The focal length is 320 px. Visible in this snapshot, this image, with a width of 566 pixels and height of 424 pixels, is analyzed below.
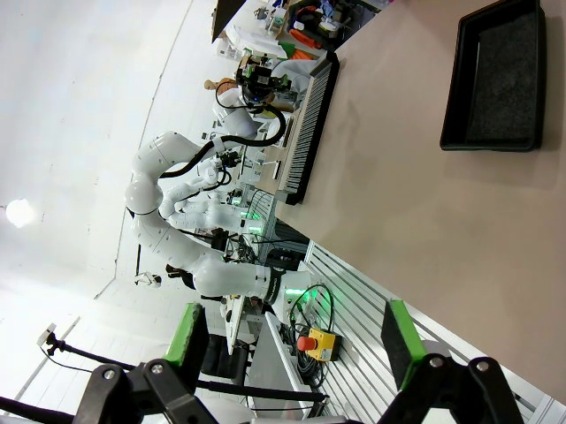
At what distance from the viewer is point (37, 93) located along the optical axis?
389.2cm

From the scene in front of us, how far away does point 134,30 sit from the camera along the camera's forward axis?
4139mm

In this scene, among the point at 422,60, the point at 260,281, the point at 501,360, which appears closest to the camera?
the point at 501,360

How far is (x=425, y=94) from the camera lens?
0.42 metres

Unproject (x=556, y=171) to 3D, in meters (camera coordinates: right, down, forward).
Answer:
(0.234, -0.042, 0.200)

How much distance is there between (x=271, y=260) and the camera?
7.705 ft

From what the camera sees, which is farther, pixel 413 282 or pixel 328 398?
pixel 328 398

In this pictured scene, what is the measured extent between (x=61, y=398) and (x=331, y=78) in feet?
10.86

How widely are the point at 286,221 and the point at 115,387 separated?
0.97 m

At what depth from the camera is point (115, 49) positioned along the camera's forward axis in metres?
4.13

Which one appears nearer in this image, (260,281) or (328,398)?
(328,398)

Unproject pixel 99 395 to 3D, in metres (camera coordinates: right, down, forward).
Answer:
(-0.058, 0.055, 0.077)

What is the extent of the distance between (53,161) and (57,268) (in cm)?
181.2

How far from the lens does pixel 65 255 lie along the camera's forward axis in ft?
15.18

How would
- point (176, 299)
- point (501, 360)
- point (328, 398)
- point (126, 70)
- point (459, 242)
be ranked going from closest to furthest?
point (501, 360) → point (459, 242) → point (328, 398) → point (126, 70) → point (176, 299)

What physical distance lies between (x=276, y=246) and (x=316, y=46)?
2.95 meters

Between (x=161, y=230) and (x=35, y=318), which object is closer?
(x=161, y=230)

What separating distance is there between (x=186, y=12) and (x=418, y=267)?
5.52 m

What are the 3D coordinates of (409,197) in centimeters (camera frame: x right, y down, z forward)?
(17.5, -3.2, 42.5)

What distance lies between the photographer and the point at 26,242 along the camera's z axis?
4.32 metres

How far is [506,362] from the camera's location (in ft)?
0.68

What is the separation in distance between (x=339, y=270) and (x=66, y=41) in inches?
227.03

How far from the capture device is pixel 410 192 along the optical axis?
42.3 cm
